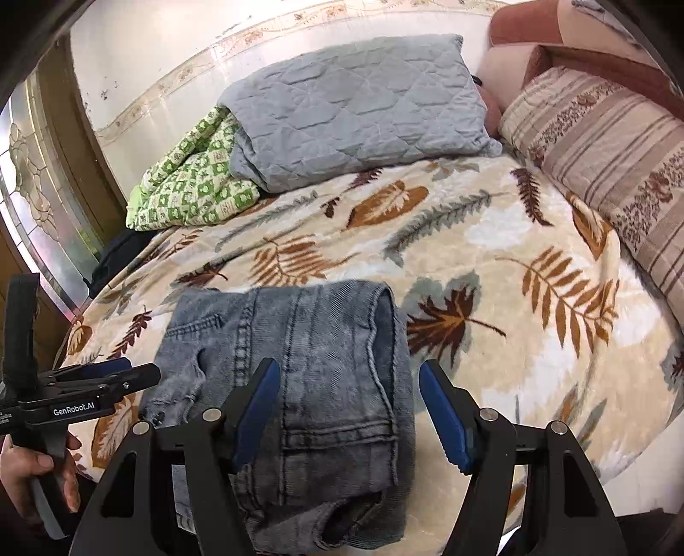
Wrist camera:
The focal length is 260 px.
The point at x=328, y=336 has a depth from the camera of 0.179 metres.
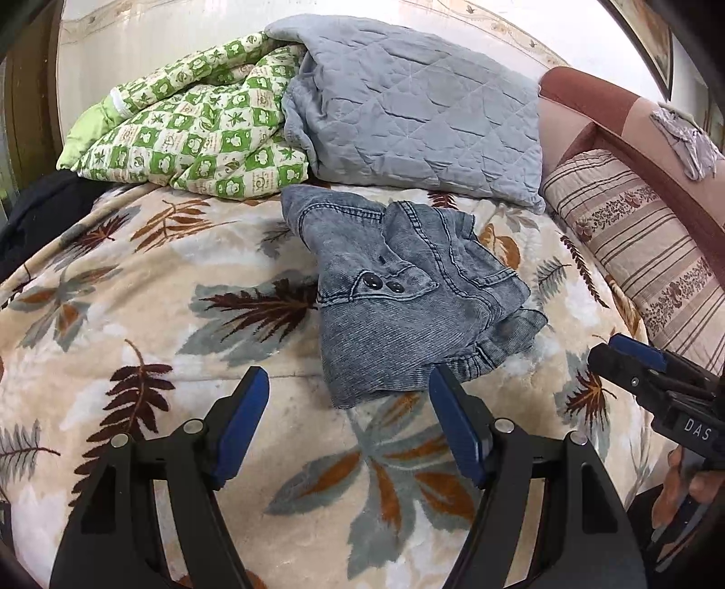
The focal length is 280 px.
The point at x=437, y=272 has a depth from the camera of 0.245 metres.
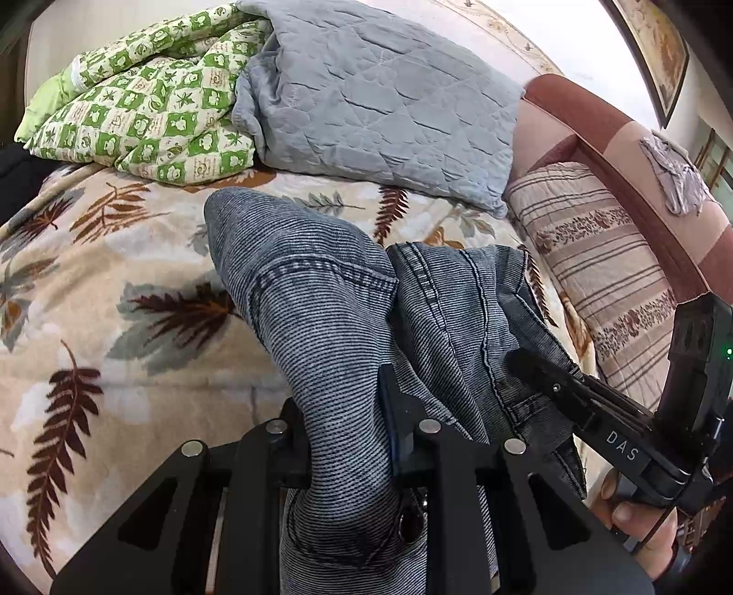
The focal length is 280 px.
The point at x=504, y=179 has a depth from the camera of 0.550 metres.
